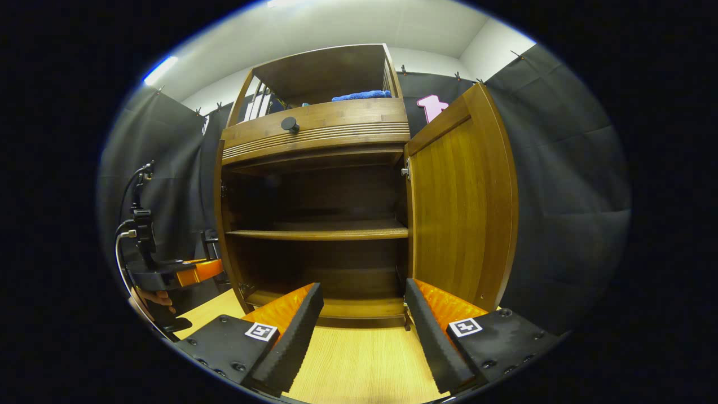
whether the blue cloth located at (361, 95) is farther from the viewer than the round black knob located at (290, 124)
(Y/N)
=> Y
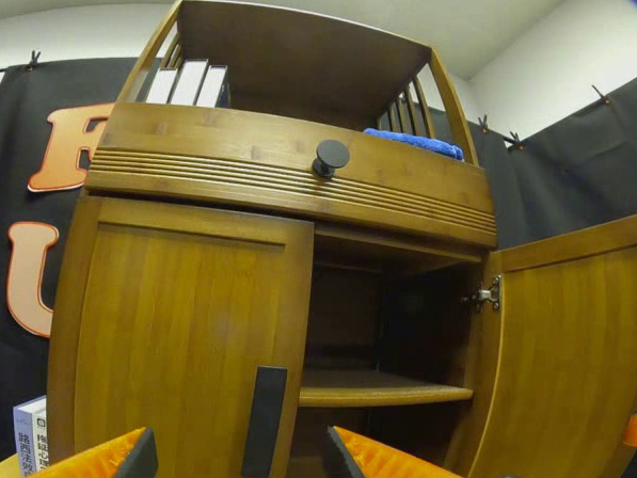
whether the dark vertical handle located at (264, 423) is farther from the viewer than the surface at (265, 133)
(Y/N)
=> N
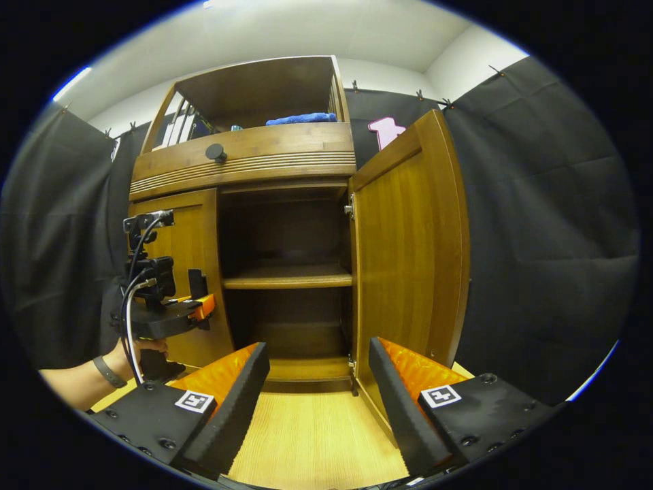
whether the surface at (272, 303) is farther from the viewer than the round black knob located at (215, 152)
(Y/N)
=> Y
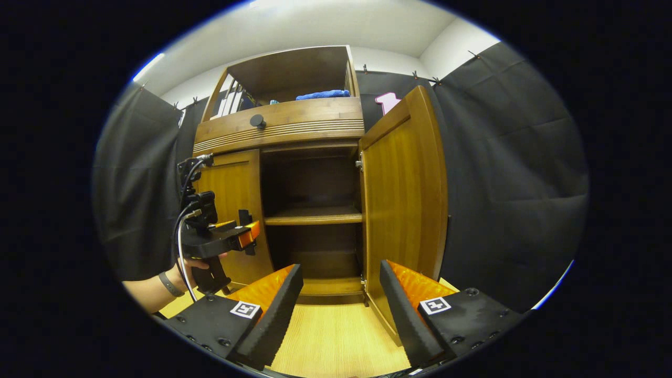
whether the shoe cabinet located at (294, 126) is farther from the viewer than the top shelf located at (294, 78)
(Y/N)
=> N
